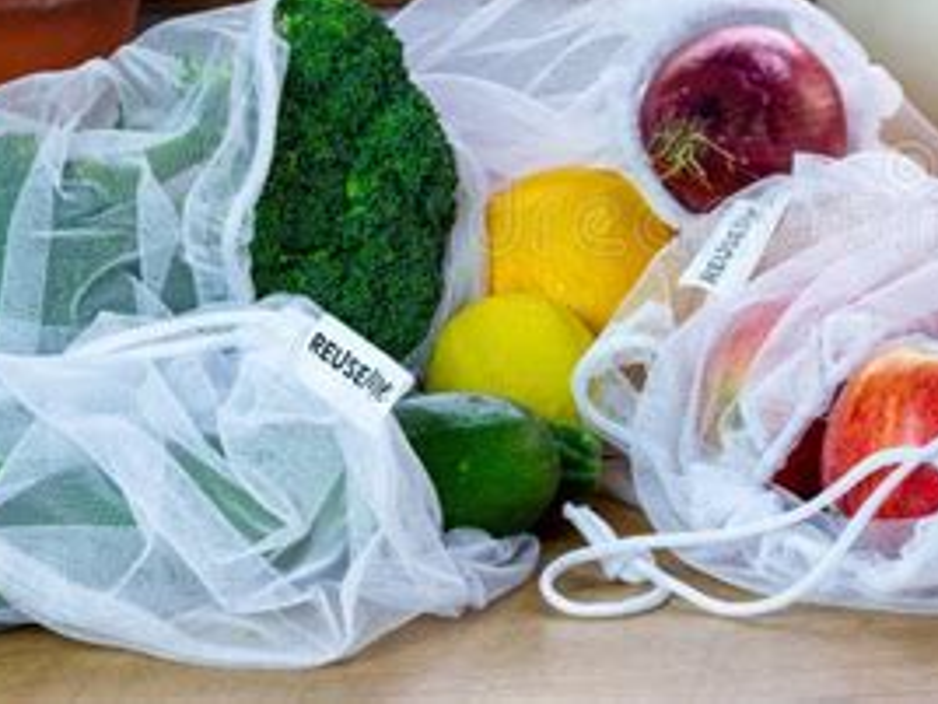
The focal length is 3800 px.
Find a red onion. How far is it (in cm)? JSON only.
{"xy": [740, 113], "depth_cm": 159.4}
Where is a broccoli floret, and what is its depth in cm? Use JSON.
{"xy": [355, 176], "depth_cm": 153.0}
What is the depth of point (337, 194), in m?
1.525
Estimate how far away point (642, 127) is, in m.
1.603
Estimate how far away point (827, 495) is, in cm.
142.1
